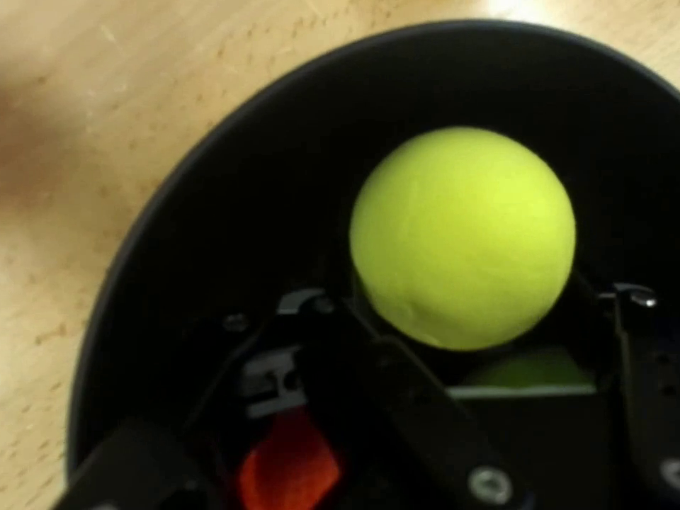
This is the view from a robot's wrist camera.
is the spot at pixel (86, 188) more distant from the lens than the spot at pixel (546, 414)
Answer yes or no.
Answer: yes
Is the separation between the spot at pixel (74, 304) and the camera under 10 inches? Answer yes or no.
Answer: yes
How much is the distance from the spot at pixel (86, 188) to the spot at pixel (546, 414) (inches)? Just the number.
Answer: 5.2
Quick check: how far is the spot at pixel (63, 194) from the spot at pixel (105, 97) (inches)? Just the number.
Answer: 1.2
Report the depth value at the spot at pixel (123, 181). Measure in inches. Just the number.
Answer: 6.0
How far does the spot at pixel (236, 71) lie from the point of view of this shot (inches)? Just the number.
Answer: 6.2
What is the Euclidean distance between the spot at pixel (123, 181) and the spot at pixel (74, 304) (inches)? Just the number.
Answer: 1.5
